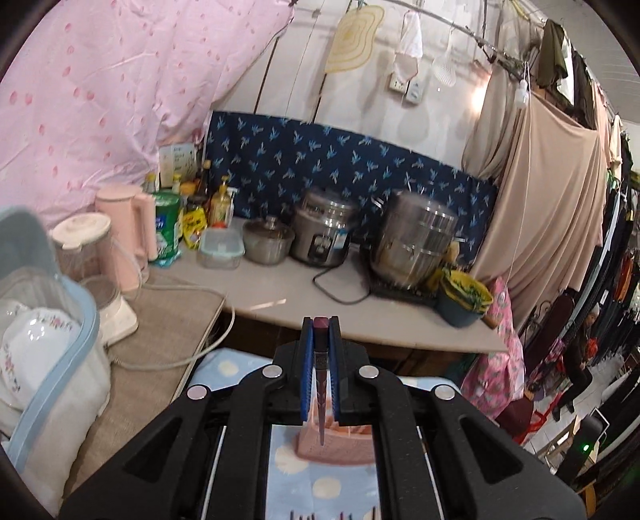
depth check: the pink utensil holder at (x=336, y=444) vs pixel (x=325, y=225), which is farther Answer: Pixel (x=325, y=225) lies farther out.
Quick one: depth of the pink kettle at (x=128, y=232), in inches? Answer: Roughly 17 inches.
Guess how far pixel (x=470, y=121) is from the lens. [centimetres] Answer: Looks like 100 centimetres.
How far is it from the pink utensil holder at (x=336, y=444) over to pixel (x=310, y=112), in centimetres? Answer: roughly 121 centimetres
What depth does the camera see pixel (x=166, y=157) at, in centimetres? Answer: Approximately 76 centimetres.
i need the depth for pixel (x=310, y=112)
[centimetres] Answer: Estimated at 101 centimetres.
